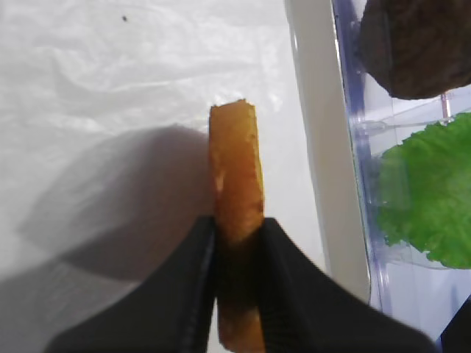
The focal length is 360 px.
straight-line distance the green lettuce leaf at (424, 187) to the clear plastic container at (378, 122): 6.0 cm
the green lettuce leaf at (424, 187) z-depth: 26.9 cm
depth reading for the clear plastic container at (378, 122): 29.1 cm
